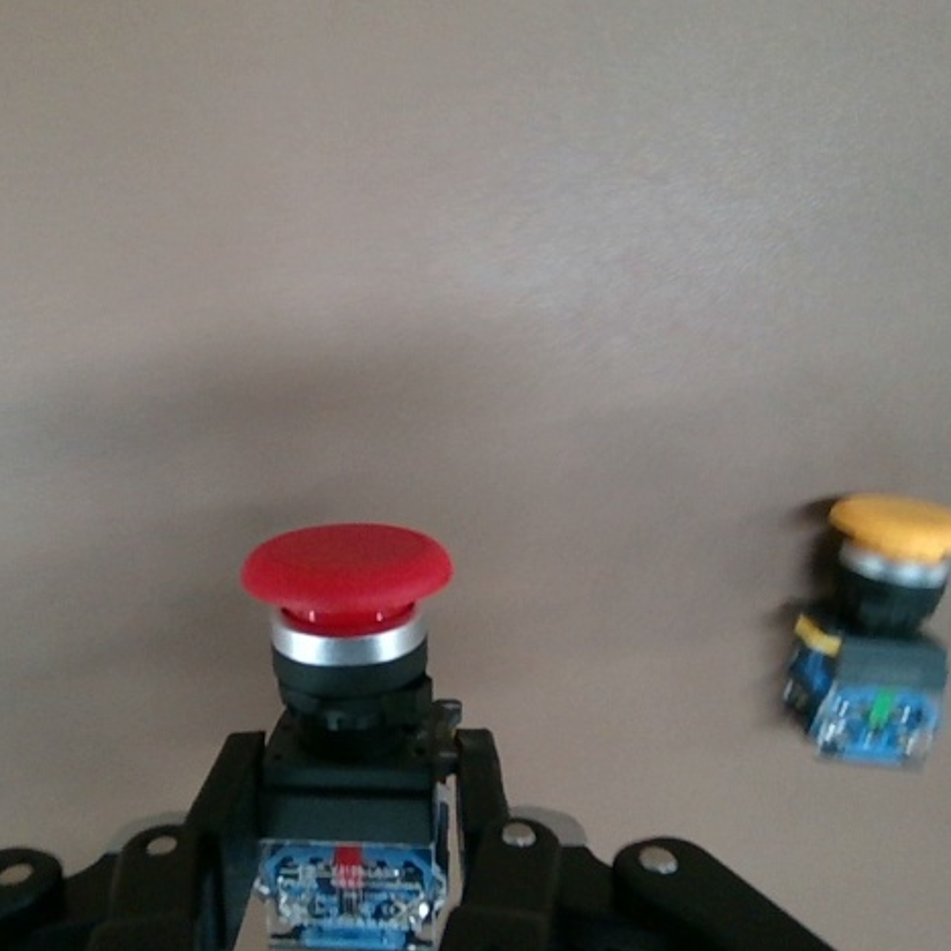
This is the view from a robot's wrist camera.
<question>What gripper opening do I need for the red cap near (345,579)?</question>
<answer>39 mm</answer>
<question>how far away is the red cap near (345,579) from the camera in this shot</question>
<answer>143 mm</answer>
